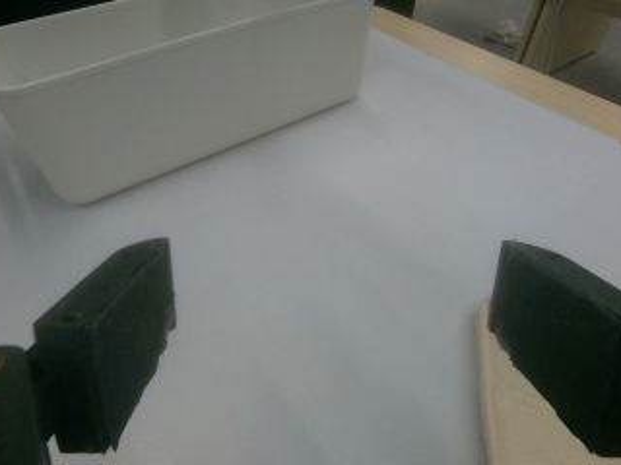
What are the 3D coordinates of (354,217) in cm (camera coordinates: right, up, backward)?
(2.9, 1.0, -28.1)

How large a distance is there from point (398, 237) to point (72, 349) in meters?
0.227

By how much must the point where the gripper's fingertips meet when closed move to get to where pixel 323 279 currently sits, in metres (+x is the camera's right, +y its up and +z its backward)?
(0.003, -0.019, -0.134)

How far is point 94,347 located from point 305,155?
276mm

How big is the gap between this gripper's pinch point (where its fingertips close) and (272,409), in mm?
113

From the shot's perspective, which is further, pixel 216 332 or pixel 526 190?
pixel 526 190

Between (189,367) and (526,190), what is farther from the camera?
(526,190)

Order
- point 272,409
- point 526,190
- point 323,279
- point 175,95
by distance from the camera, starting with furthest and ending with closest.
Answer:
1. point 526,190
2. point 175,95
3. point 323,279
4. point 272,409

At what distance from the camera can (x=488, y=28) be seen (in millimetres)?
2119

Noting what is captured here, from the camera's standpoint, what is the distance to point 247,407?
0.196 m

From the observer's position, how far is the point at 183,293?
23.9cm

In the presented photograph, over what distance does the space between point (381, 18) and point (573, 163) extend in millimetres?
354

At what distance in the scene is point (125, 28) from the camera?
337 mm

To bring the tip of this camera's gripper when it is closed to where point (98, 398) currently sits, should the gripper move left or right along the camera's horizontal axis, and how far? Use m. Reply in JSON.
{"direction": "left", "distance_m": 0.038}

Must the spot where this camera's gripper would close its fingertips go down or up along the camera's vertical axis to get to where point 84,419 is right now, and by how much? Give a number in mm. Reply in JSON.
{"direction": "down", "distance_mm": 21}

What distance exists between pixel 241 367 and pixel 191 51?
19.0 centimetres

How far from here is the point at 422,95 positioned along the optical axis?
387 mm

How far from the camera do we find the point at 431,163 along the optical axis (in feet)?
1.051

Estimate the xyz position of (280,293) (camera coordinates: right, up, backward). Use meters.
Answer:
(-0.017, -0.035, -0.240)

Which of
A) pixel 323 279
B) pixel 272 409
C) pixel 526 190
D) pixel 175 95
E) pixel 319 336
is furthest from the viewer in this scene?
pixel 526 190

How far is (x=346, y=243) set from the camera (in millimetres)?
266

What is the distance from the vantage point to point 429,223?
27.8 cm

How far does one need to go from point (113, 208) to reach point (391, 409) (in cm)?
21.9

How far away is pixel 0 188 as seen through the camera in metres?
0.298

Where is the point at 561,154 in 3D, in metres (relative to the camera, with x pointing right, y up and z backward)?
(0.192, 0.060, -0.329)

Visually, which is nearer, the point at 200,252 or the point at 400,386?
the point at 400,386

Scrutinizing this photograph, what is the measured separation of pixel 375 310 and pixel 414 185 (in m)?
0.112
